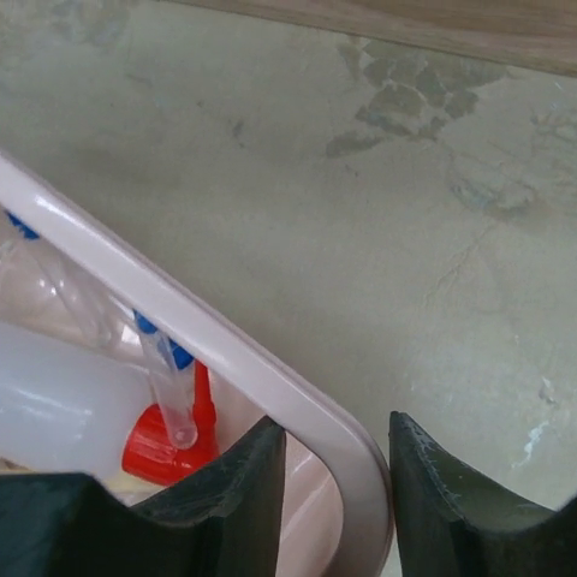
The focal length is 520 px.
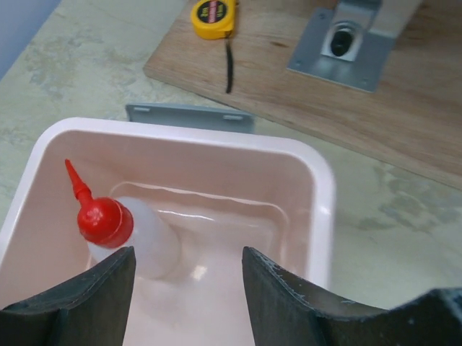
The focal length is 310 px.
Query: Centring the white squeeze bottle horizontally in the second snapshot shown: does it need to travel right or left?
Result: right
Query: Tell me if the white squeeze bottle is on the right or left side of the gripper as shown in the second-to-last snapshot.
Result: left
